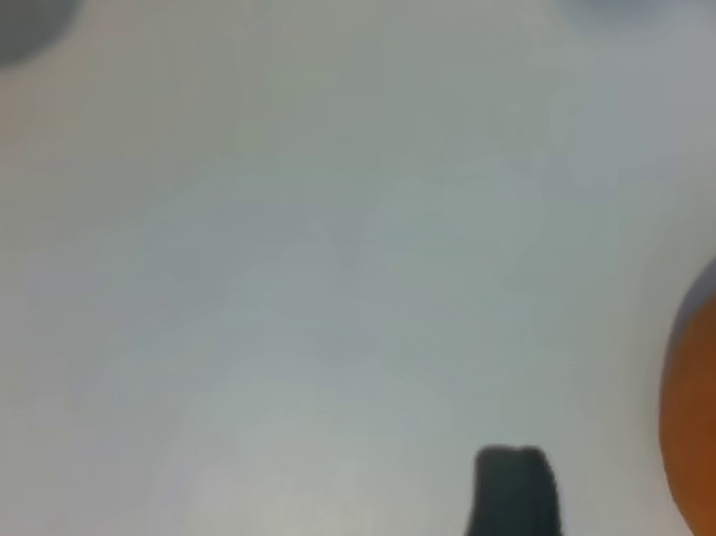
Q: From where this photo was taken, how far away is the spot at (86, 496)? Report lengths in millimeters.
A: 274 mm
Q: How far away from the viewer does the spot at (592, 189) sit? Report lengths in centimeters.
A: 24.8 cm
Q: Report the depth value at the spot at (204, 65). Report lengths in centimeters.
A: 25.6 cm
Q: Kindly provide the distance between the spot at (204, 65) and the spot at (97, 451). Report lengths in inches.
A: 4.4 in
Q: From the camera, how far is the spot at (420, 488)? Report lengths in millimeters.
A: 262 mm
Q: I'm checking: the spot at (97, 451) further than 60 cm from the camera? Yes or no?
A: no
